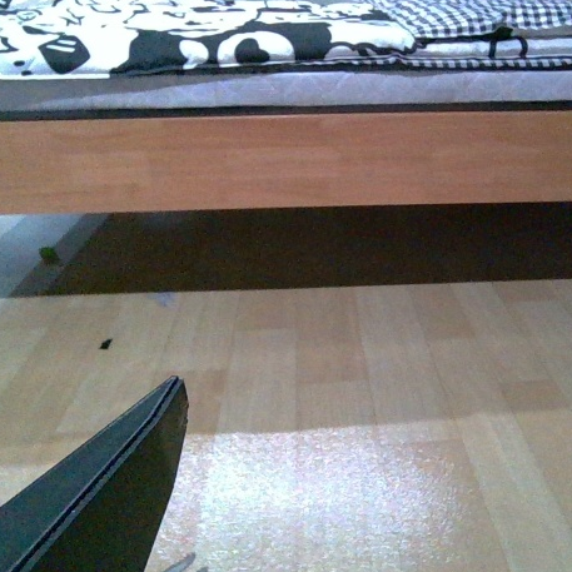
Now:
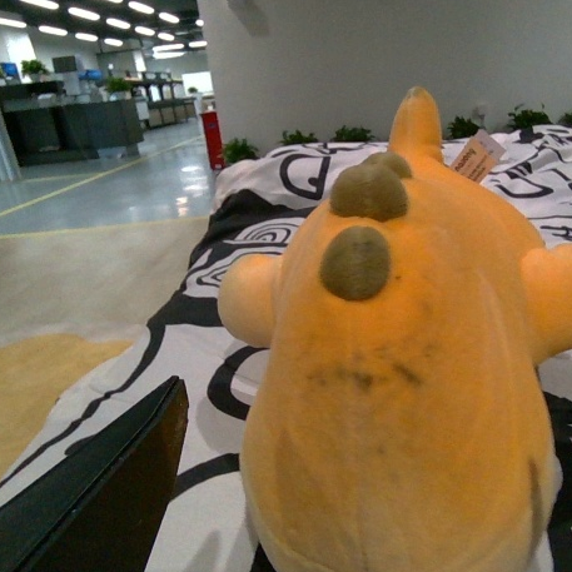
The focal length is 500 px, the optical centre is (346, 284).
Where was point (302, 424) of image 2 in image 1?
out of view
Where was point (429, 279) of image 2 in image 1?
out of view
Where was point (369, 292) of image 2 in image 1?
out of view
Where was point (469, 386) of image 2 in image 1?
out of view
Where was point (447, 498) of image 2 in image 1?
out of view
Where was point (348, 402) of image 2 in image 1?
out of view
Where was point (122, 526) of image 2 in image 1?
on the gripper
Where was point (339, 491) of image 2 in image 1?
out of view
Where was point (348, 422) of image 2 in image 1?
out of view
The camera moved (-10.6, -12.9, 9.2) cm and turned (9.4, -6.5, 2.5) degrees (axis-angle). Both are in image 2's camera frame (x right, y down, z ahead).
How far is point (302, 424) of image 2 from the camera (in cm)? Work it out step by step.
Match in image 1: out of view, so can't triangulate
Estimated depth ≈ 12.0 cm
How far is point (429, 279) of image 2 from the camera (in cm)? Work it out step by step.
Match in image 1: out of view, so can't triangulate
Estimated depth ≈ 13.0 cm
